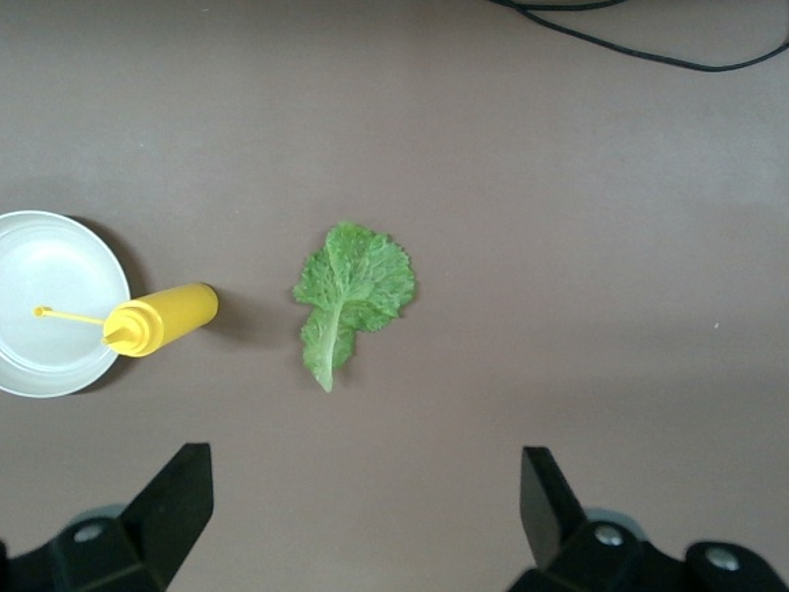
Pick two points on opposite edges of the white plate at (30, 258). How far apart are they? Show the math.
Real size ≈ 19.4 cm
Opposite edges: (47, 213), (47, 396)
Size in the image = 396 - 213 = 183 px
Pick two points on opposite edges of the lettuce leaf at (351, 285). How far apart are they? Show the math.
Real size ≈ 14.2 cm
Opposite edges: (303, 340), (392, 241)
Size in the image = √((392 - 303)² + (340 - 241)²) = 133 px
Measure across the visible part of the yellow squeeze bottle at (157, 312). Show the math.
Real size ≈ 4.5 cm
Opposite edges: (152, 293), (167, 343)
Size in the image = √((167 - 152)² + (343 - 293)²) = 52 px
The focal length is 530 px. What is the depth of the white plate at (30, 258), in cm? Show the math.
Distance from the camera = focal length · real size / size in the image = 530 · 19.4 / 183 = 56.2 cm
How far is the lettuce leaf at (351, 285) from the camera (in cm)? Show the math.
Distance from the camera = focal length · real size / size in the image = 530 · 14.2 / 133 = 56.6 cm
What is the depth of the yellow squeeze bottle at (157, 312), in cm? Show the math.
Distance from the camera = focal length · real size / size in the image = 530 · 4.5 / 52 = 45.9 cm
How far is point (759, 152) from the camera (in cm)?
55.9
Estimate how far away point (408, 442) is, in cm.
58.3
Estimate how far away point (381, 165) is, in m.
0.563
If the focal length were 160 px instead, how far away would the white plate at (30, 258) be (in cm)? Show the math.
Distance from the camera = focal length · real size / size in the image = 160 · 19.4 / 183 = 17.0 cm
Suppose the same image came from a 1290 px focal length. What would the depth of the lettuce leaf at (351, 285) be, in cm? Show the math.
Distance from the camera = focal length · real size / size in the image = 1290 · 14.2 / 133 = 137.7 cm
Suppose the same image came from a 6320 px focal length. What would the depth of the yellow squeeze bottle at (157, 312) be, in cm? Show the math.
Distance from the camera = focal length · real size / size in the image = 6320 · 4.5 / 52 = 546.9 cm
